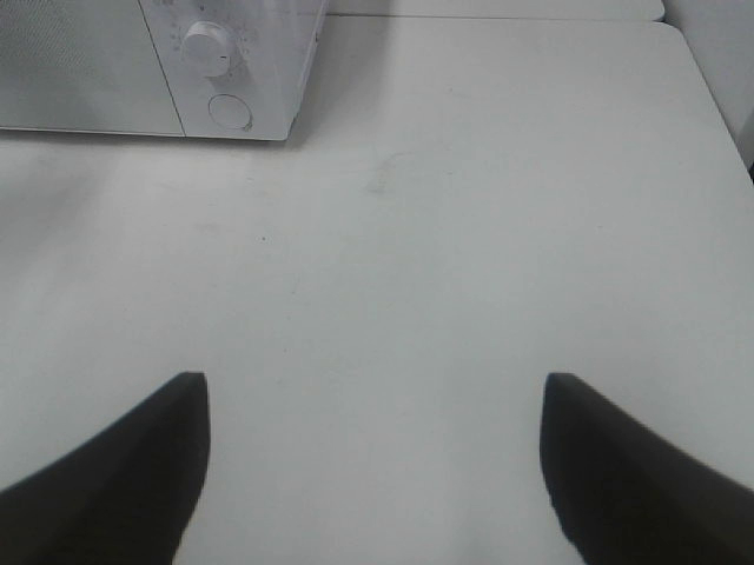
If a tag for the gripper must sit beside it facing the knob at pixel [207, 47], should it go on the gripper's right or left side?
Left
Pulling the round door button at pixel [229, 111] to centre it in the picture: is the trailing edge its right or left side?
Left
